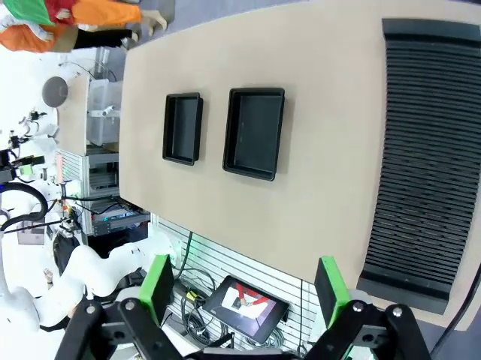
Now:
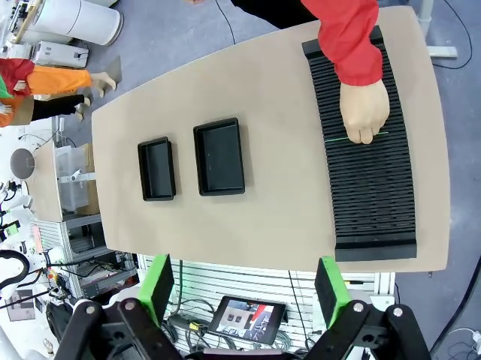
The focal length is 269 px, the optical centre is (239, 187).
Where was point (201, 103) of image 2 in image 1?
[246, 62]
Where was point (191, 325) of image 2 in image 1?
[188, 295]
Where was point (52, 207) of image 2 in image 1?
[78, 140]
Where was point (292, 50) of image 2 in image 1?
[371, 24]
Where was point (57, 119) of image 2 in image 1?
[102, 50]
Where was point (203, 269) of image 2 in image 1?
[212, 241]
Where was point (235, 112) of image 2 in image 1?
[283, 81]
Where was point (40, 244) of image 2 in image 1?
[61, 173]
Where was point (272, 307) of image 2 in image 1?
[274, 303]
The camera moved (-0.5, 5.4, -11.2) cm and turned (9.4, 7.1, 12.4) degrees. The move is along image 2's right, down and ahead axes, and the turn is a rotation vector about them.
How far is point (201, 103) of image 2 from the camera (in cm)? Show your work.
Match in image 1: (246, 62)
Lens distortion: too large to triangulate
Depth by eye ≈ 72.4 cm
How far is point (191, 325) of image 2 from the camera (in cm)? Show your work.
Match in image 1: (188, 295)
Lens distortion: too large to triangulate
Depth by eye ≈ 98.4 cm
